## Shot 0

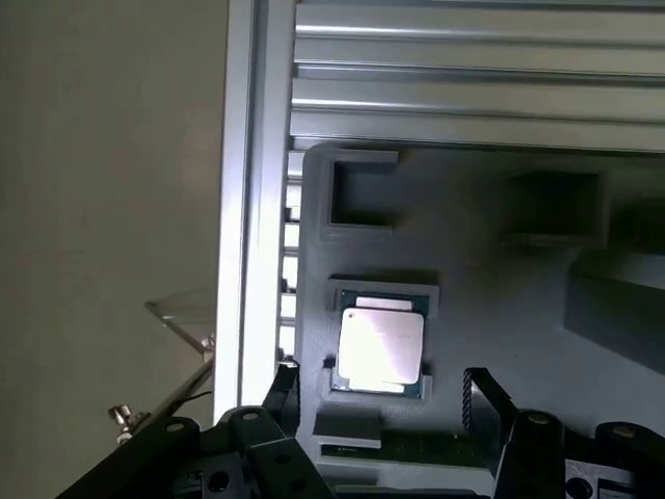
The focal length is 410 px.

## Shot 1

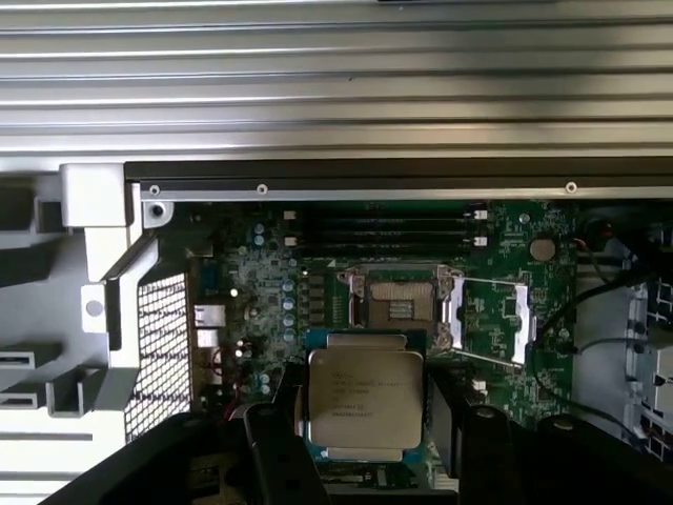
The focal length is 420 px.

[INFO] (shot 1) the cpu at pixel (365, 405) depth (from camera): 14 cm
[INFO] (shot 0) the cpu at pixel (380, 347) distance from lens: 20 cm
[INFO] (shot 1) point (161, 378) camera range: 27 cm
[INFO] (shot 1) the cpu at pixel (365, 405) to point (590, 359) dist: 30 cm
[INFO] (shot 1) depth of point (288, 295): 34 cm
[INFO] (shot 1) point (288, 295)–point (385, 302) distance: 8 cm
